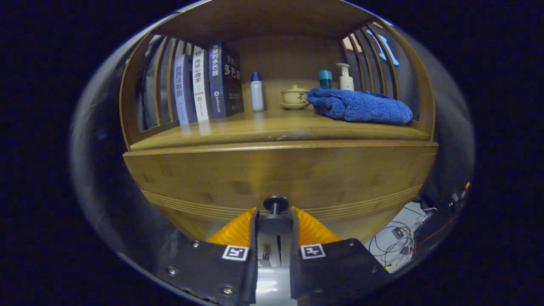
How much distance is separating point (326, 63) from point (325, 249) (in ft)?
1.857

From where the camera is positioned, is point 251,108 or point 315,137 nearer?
point 315,137

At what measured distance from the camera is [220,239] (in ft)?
0.254

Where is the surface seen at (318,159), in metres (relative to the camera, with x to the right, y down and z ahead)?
(0.040, 0.001, 0.125)

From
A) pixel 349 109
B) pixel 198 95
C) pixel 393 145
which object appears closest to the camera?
pixel 393 145

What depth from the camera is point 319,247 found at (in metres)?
0.063

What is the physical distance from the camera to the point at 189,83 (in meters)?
0.269

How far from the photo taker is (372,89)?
0.862 feet

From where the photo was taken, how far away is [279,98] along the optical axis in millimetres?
437

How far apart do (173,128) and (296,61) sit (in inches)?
17.89

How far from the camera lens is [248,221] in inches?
4.29

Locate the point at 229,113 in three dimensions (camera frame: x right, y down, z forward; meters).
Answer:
(-0.119, -0.133, 0.328)

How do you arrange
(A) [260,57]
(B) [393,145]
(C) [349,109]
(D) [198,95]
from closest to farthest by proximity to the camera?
(B) [393,145] < (C) [349,109] < (D) [198,95] < (A) [260,57]

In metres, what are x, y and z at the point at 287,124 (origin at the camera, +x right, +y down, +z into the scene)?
(0.015, -0.047, 0.161)

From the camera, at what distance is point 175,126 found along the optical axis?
28.8 cm

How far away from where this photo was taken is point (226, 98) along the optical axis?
30.4 centimetres

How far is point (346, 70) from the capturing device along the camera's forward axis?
305mm

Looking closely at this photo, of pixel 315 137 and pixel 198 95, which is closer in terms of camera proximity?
pixel 315 137

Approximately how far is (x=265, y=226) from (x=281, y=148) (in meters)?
0.082

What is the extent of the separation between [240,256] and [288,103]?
14.92 inches

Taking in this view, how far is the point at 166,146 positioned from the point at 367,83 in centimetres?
49.4

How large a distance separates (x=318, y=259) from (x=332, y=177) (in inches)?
3.80

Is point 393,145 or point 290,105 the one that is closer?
point 393,145
